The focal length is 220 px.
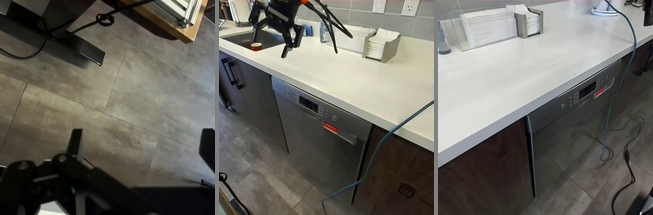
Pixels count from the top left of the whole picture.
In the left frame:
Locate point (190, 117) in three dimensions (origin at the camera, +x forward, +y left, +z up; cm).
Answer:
(158.7, -59.0, -7.2)

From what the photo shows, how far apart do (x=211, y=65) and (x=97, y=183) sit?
1769 millimetres

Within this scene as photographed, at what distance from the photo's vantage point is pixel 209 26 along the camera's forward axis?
1606mm

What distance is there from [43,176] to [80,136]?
0.039 metres

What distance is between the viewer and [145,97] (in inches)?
55.64

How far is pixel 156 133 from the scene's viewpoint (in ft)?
4.823

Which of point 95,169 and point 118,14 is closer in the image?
point 95,169

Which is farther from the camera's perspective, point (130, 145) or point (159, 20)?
point (130, 145)

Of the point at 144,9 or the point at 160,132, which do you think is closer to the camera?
the point at 144,9

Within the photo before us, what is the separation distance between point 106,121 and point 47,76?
428 mm

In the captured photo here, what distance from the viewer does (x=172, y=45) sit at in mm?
1476

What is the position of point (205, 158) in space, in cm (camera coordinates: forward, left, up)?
(15.4, -6.8, -3.6)

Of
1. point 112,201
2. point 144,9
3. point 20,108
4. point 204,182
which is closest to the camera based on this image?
point 112,201

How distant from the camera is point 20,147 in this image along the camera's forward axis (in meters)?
1.105

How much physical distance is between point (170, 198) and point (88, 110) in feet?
3.859

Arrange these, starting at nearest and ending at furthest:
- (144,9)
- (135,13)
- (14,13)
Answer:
1. (144,9)
2. (135,13)
3. (14,13)

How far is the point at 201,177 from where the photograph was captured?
1.668 meters

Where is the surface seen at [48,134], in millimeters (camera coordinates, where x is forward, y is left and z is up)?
(1166, 315, -144)

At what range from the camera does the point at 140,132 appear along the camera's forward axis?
141.3 centimetres

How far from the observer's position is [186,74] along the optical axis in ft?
5.076

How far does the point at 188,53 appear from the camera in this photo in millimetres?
1541

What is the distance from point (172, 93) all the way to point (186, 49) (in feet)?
1.053
